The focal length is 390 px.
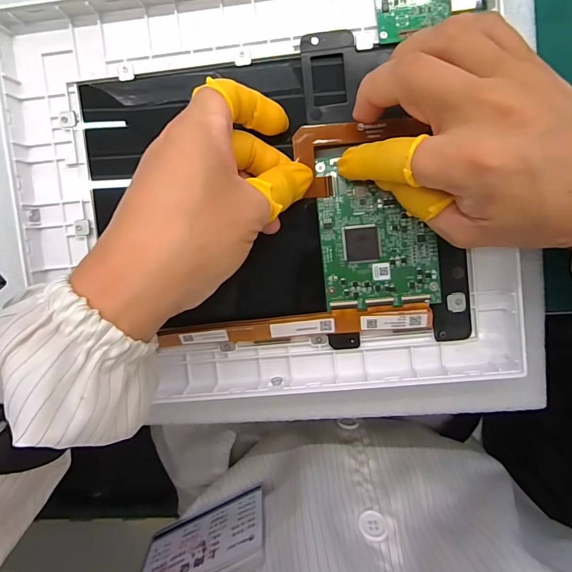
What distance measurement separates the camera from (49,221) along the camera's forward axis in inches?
10.68

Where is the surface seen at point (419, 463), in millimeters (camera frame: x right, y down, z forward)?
(111, 145, 340)

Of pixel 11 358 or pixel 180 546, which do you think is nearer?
pixel 11 358

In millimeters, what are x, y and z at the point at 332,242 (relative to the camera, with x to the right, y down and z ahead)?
(29, -28, 239)

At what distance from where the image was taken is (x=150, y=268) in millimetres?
156

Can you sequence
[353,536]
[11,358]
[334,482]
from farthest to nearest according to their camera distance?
[334,482] > [353,536] > [11,358]

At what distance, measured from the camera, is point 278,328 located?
252 mm

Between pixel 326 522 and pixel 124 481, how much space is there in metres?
1.230

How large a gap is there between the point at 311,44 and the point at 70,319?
200mm

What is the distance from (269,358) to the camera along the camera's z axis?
0.871ft

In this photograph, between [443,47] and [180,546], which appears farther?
[180,546]

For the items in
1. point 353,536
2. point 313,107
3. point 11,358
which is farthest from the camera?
point 353,536

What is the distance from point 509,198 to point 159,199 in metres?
0.151

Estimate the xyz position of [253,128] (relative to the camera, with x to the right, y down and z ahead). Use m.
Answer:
(-0.019, -0.090, 0.215)

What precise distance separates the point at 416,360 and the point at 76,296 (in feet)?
0.654

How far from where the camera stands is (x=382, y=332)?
0.254m

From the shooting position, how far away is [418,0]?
0.703 feet

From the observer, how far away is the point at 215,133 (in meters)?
0.174

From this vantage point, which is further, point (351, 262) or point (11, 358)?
point (351, 262)

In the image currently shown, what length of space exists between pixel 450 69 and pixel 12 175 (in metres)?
0.258

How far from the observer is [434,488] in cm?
32.4

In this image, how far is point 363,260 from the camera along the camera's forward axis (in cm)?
24.0

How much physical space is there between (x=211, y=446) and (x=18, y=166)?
0.314 meters
